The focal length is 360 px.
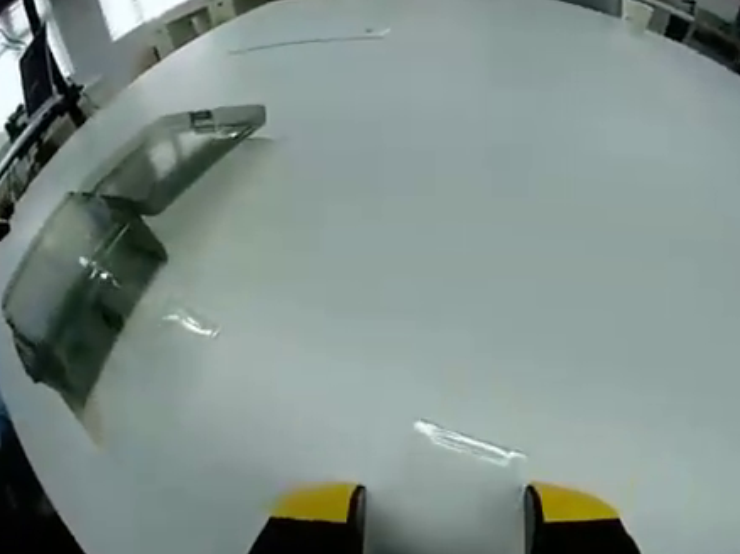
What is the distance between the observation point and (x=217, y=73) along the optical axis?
446mm

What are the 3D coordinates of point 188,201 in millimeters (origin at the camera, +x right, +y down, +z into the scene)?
(-138, -60, 240)

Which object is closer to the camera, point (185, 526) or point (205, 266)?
point (185, 526)

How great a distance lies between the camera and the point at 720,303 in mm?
125

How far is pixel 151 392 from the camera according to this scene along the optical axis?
0.506ft

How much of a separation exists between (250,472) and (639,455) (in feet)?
0.522

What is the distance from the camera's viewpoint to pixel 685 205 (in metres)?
0.169

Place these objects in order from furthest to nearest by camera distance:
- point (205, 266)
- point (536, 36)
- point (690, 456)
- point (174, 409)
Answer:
point (536, 36) > point (205, 266) > point (174, 409) > point (690, 456)

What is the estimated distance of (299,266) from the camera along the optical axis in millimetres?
181

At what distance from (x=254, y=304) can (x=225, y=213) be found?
83 mm

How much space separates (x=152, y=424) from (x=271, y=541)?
0.115m

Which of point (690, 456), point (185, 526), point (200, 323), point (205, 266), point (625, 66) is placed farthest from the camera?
point (625, 66)

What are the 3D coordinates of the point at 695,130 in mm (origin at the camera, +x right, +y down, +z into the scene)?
(316, -172, 229)

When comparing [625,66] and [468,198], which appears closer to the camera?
[468,198]

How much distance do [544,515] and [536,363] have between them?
7.2 cm

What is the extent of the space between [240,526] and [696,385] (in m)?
0.211

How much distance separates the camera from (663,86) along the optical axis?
0.293 metres

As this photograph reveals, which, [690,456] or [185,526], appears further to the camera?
[185,526]

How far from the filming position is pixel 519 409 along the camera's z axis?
0.121 metres

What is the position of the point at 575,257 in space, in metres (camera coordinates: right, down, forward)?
(0.101, -0.012, 0.157)

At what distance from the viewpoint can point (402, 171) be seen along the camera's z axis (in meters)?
0.212

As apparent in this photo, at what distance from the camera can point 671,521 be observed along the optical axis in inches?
3.01

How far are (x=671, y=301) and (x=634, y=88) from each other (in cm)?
30.9
